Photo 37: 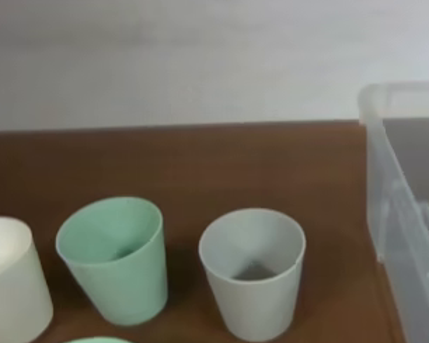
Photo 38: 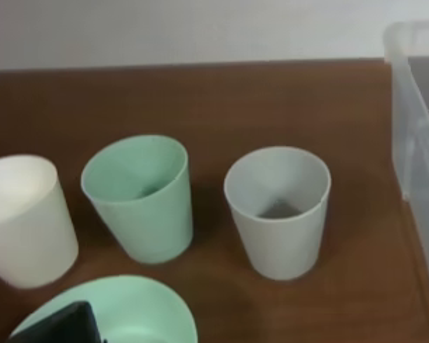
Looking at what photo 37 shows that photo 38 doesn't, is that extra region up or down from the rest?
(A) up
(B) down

A

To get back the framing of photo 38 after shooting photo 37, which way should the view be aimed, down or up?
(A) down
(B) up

A

